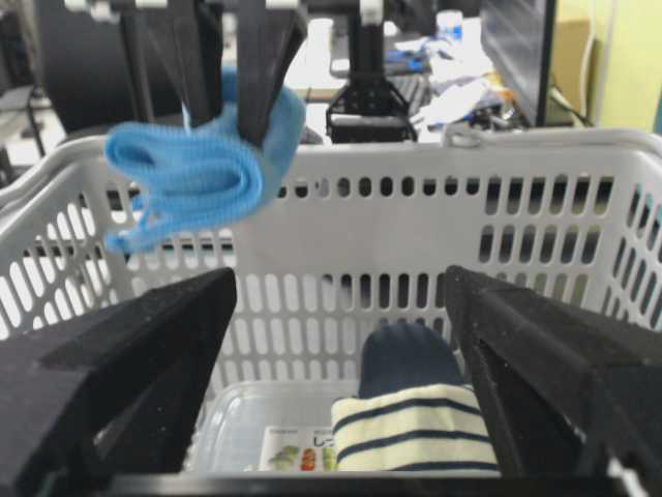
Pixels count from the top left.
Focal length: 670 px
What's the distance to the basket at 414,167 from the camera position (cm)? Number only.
41.4
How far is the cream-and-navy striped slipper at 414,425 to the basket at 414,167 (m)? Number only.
0.160
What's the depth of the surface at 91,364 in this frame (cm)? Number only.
8.9
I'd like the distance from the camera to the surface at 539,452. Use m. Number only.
0.117
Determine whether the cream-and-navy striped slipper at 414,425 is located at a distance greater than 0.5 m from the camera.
No
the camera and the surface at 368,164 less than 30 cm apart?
No
